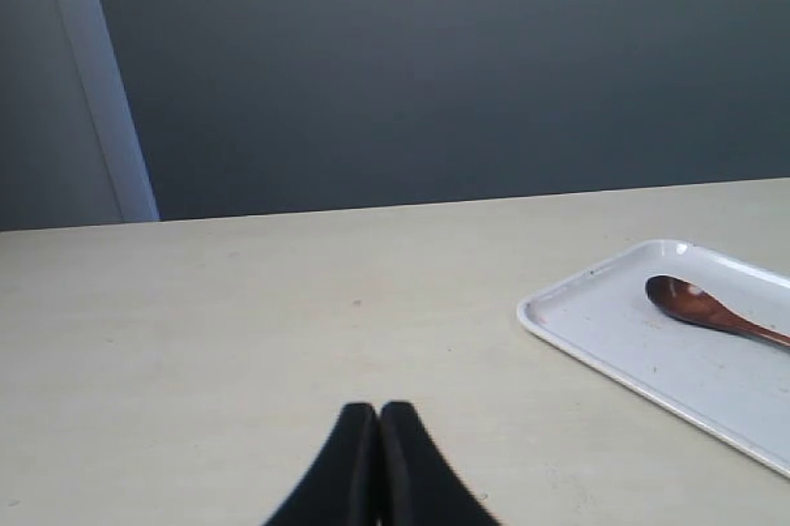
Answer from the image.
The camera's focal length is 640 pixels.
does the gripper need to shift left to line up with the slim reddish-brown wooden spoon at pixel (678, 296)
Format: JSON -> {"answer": false}
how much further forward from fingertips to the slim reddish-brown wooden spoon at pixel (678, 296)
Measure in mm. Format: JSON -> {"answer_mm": 357}
